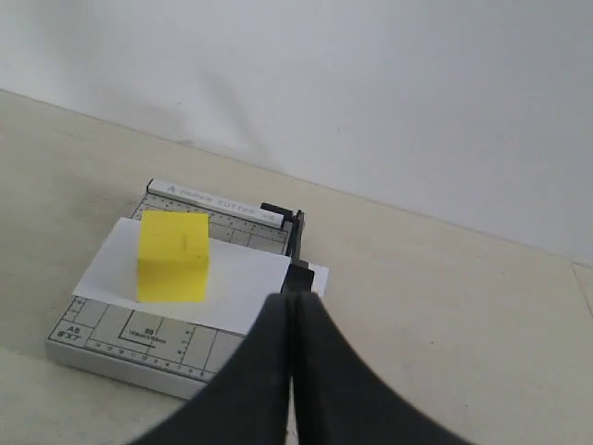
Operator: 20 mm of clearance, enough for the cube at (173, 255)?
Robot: No.
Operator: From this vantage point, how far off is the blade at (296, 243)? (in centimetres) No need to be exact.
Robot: Roughly 51 cm.
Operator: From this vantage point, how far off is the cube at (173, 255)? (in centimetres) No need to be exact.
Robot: Roughly 40 cm.
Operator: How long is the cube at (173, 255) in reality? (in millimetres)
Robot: Roughly 84 mm.
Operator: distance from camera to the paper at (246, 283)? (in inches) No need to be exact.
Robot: Roughly 18 in.
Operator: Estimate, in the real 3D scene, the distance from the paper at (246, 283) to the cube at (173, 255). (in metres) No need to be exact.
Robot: Roughly 0.10 m.
